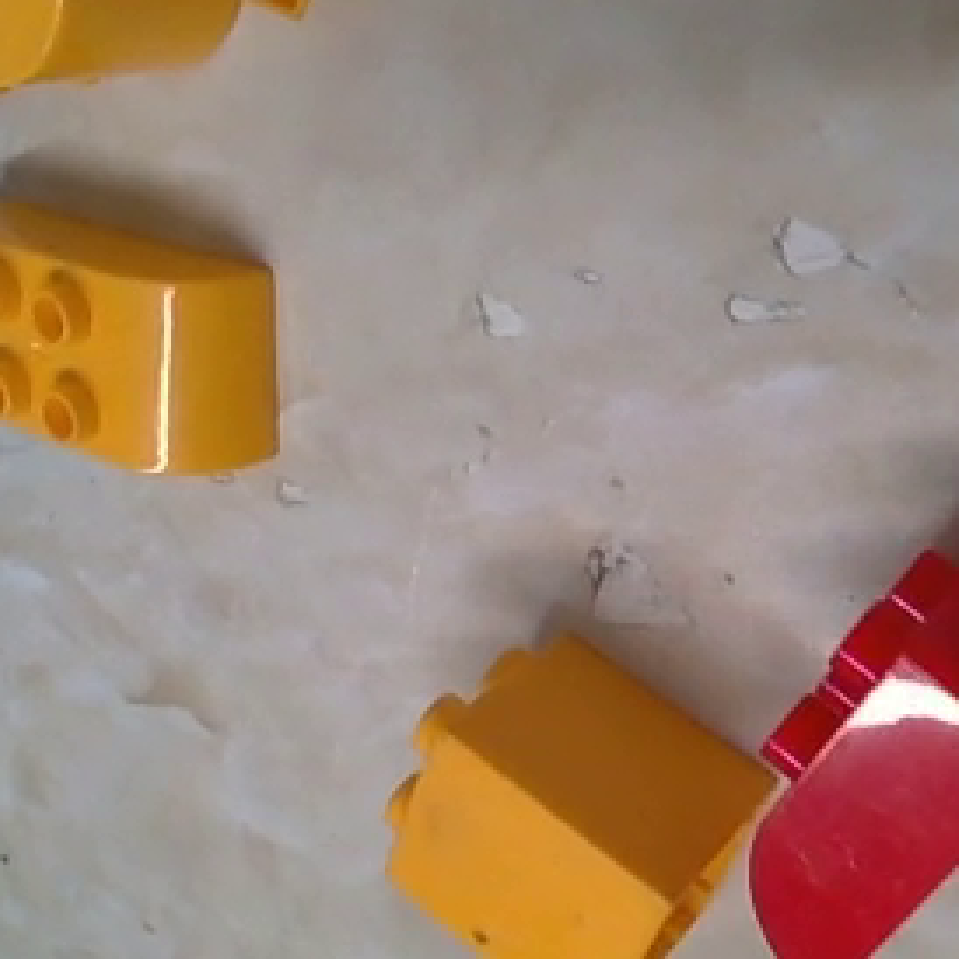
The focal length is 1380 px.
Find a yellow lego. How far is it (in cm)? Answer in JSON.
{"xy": [572, 817], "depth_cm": 17.6}
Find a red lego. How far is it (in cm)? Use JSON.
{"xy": [946, 705], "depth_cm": 14.1}
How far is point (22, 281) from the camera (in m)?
0.213
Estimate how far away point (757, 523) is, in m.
0.182
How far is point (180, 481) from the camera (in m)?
0.240
